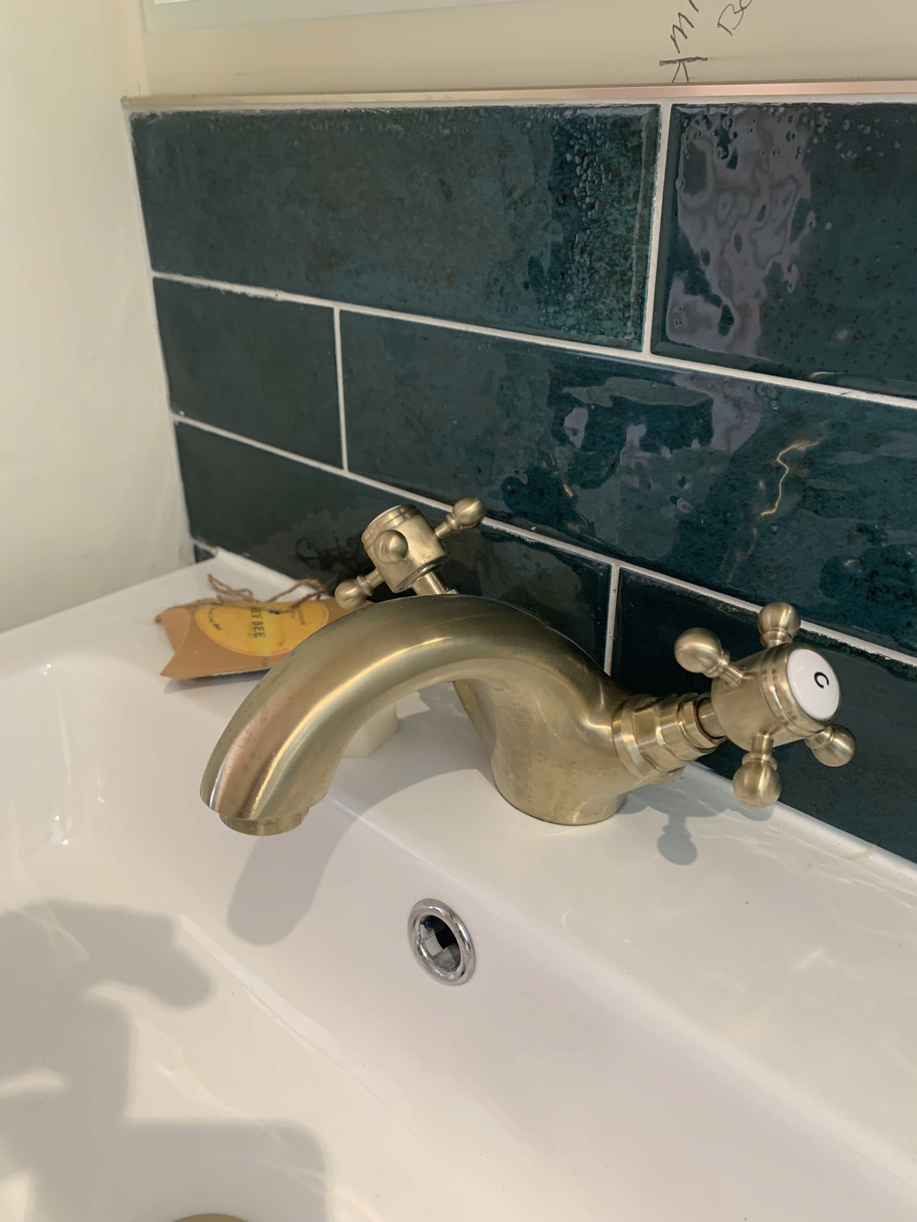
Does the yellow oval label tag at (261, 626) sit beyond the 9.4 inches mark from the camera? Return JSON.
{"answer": true}

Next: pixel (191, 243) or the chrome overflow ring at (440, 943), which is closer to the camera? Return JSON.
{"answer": "chrome overflow ring at (440, 943)"}

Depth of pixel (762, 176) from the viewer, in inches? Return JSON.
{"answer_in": 16.1}

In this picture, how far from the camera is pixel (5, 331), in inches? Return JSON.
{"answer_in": 23.3}

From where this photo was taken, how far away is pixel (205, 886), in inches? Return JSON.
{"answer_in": 21.1}

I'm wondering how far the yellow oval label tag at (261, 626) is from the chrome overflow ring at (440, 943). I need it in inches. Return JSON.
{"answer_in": 6.9}

